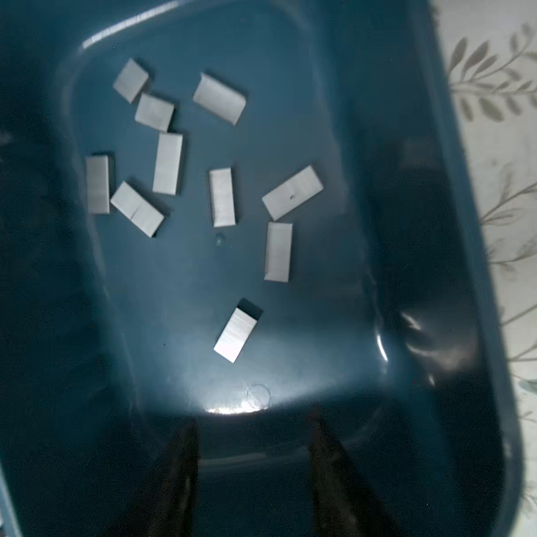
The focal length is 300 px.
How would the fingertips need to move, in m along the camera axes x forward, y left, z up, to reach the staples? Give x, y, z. (0.053, 0.015, 0.080)
